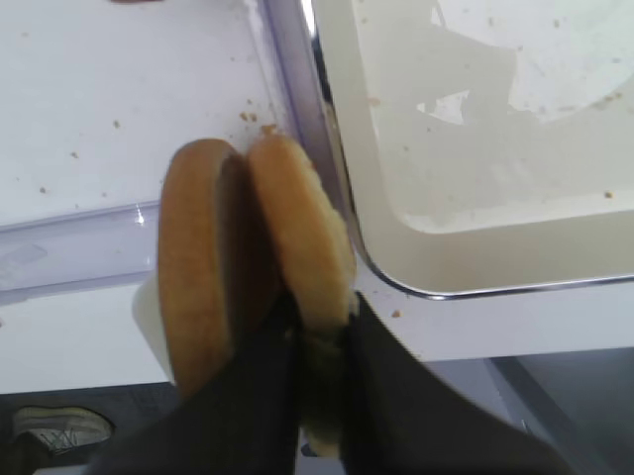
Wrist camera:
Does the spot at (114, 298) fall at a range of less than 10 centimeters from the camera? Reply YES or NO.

NO

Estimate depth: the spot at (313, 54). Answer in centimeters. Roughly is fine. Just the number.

15

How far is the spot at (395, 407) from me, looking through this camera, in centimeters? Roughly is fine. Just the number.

7

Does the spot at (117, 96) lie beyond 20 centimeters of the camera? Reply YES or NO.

NO

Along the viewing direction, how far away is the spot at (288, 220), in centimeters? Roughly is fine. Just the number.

11

